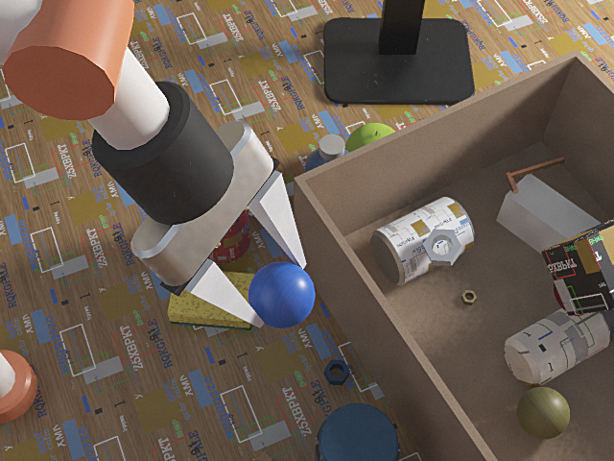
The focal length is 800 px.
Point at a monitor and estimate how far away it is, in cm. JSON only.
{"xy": [397, 58], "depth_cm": 119.6}
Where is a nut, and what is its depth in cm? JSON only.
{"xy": [338, 365], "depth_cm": 94.0}
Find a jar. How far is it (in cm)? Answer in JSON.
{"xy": [556, 345], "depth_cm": 89.5}
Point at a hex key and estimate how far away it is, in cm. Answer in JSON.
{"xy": [529, 171], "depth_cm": 100.8}
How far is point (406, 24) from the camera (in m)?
1.148
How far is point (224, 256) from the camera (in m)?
1.000
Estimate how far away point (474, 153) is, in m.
1.047
